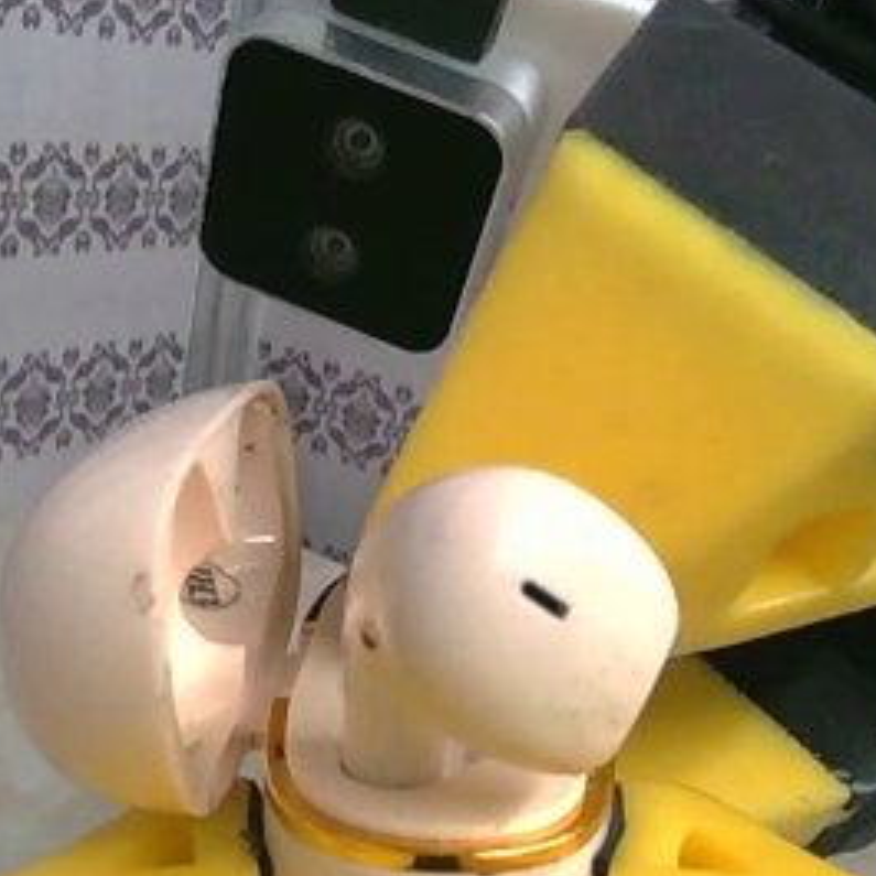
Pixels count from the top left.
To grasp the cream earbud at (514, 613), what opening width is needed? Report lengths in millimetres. Somewhere near 19 millimetres.
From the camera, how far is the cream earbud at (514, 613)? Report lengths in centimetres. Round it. Roughly 7 centimetres.
